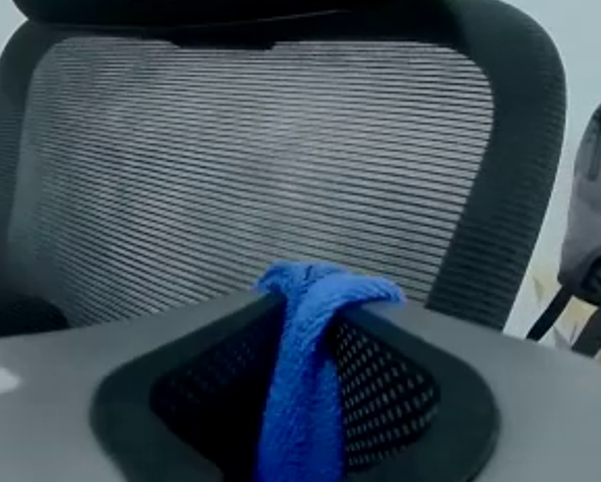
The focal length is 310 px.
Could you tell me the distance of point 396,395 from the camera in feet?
0.264

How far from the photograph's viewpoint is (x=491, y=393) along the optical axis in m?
0.058

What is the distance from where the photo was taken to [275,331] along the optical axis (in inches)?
4.22

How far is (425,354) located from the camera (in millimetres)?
74

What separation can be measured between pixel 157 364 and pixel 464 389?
6.3 centimetres

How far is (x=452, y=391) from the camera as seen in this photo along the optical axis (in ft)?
0.202

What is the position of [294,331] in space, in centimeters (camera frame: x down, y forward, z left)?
(3.0, 10.7, 0.2)

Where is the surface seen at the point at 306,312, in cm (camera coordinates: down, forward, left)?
(2.3, 10.5, -0.2)

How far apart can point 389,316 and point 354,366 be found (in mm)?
20

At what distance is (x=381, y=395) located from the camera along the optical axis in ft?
0.285

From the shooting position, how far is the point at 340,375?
0.109 meters

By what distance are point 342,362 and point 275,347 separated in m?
0.022

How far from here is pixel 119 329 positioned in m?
0.076

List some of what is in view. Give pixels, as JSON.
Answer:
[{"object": "chair", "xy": [256, 171]}, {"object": "blue cloth", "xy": [306, 393]}]

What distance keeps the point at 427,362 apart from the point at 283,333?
0.051 meters
